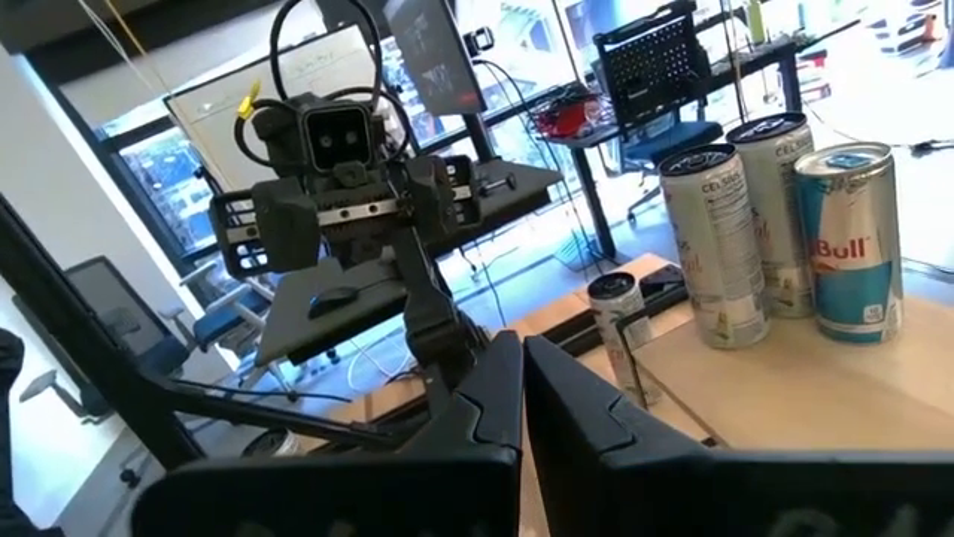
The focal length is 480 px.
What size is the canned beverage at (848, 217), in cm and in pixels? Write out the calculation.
Actual span ≈ 13.8 cm
Opposite edges: (843, 145), (857, 341)
Span in the image = √((857 - 843)² + (341 - 145)²) = 196 px
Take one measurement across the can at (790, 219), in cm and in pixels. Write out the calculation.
Actual span ≈ 15.4 cm
Opposite edges: (764, 118), (813, 309)
Span in the image = √((813 - 764)² + (309 - 118)²) = 197 px
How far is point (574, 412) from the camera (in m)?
0.068
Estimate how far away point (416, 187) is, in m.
0.330
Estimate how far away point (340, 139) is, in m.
0.360
